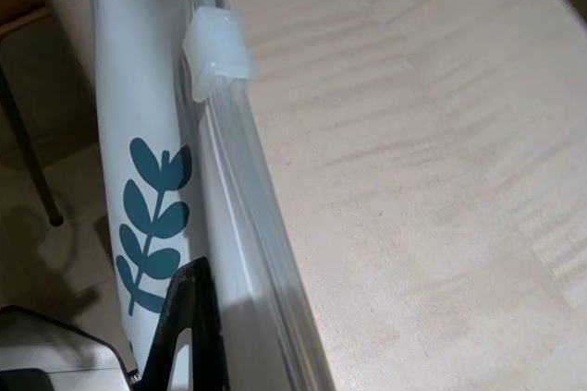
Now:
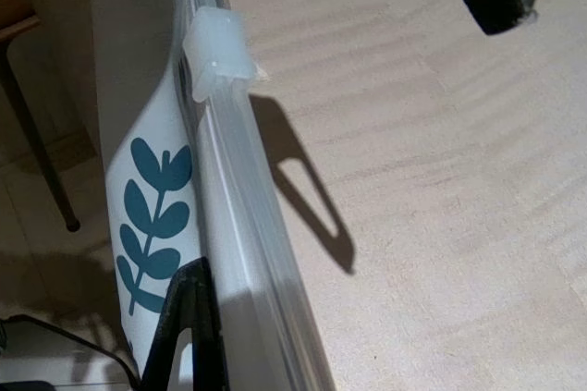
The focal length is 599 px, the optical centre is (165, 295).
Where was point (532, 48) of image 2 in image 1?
[496, 48]
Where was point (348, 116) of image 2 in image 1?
[342, 106]
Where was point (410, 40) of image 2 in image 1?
[393, 40]
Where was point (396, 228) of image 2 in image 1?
[385, 201]
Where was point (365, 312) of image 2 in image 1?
[362, 273]
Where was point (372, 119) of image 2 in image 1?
[363, 109]
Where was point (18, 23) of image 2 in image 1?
[10, 22]
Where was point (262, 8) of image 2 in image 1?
[265, 12]
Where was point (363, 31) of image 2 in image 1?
[353, 33]
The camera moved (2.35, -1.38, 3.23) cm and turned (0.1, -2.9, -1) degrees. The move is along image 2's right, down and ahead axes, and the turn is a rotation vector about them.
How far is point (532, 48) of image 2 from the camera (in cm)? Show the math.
In image 1: (496, 48)
Lens distortion: small
Corrected for the turn = (496, 48) rotated by (-0.1, 2.9, 1) degrees = (541, 48)
Parallax in x = 541 - 532 = 9 px, too small to triangulate
Depth by eye ≈ 23.0 cm
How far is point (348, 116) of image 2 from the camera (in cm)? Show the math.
In image 1: (342, 106)
Lens distortion: small
Corrected for the turn = (342, 106) rotated by (-0.1, 2.9, 1) degrees = (379, 107)
Parallax in x = 379 - 348 = 31 px
Pixels from centre = 379 - 165 = 214 px
Depth = (focal length * move right - pixels from centre * move ahead) / parallax = (599 * 2.35 - 214 * 3.23) / 31 = (1407.65 - 691.22) / 31 = 716.43 / 31 = 23.1 cm
